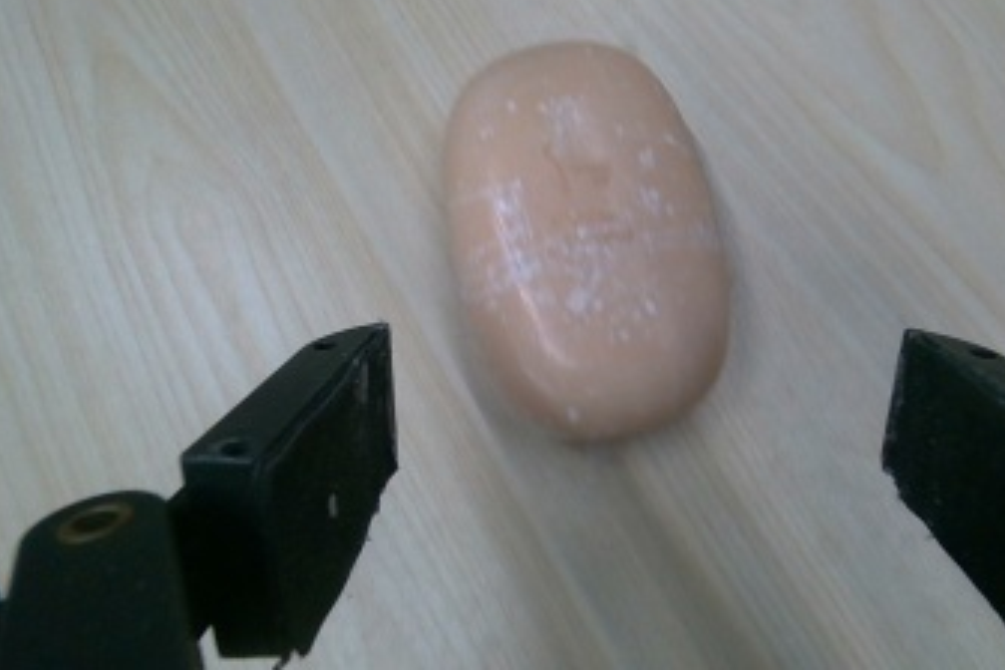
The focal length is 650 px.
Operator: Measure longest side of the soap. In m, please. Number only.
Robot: 0.090
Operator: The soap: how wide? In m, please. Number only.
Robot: 0.057
